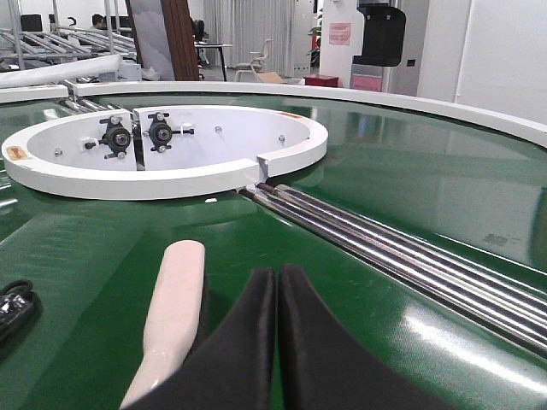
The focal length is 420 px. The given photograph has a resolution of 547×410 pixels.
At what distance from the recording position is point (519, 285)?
0.444 m

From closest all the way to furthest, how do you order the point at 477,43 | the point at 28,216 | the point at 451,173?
the point at 28,216 → the point at 451,173 → the point at 477,43

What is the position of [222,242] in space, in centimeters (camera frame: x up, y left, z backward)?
(-6.4, 6.5, -52.0)

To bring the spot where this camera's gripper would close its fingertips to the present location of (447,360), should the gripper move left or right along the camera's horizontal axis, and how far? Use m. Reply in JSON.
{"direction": "right", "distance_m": 0.137}

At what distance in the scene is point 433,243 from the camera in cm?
52.9

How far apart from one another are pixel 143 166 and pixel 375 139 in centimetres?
60.4

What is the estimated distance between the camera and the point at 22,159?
68.1 centimetres

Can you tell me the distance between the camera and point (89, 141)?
0.985m

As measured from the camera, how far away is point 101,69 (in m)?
1.843

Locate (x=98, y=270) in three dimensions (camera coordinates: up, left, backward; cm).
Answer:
(-8.6, 19.0, -45.6)

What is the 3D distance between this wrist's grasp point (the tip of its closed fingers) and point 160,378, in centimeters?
15.6

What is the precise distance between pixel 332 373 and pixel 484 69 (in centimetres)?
363.9

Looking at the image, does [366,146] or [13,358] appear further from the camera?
[366,146]

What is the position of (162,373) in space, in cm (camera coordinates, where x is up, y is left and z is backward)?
(-10.5, 6.5, -24.3)

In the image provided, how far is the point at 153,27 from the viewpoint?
207.4 centimetres

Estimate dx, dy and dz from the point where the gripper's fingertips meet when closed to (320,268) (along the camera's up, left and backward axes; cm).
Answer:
(-5.7, -4.9, -34.6)

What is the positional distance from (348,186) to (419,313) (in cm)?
34.5

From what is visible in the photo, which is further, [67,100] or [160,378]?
[67,100]

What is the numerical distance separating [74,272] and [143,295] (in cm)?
9.2

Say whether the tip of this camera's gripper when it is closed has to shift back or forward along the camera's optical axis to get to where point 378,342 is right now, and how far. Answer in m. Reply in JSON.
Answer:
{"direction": "forward", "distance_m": 0.238}

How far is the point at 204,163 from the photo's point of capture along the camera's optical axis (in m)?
1.162

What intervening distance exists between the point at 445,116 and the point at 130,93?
110.5 cm

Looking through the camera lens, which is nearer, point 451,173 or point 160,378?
point 160,378

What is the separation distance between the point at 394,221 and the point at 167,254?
0.336 metres

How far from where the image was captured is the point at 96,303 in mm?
402

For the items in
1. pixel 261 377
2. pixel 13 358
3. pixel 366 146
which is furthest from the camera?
pixel 366 146

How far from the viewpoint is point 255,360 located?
72 mm
